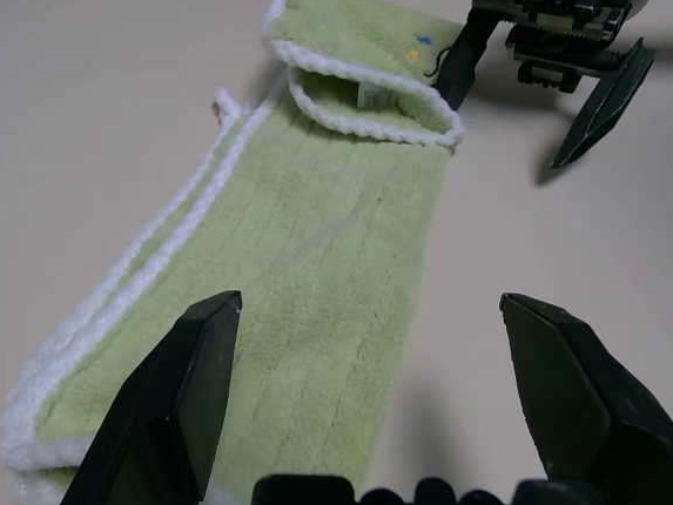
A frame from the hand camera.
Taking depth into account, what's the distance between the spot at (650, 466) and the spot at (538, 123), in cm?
Approx. 25.1cm.
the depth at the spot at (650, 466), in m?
Approx. 0.068m.
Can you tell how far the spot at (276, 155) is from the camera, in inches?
Approx. 9.6in.
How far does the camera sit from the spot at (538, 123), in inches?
Approx. 11.0in.
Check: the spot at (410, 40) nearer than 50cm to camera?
Yes.
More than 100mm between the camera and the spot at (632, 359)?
Yes.
